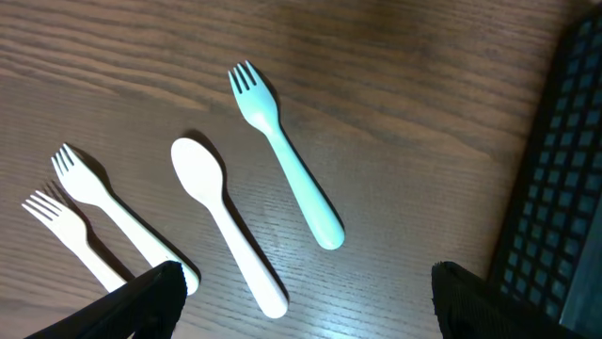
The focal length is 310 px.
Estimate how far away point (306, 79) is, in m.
0.234
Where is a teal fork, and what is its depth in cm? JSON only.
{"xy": [288, 155], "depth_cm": 23.4}
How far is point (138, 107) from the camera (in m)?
0.241
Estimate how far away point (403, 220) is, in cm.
23.9
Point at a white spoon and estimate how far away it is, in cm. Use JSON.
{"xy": [226, 221], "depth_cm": 24.0}
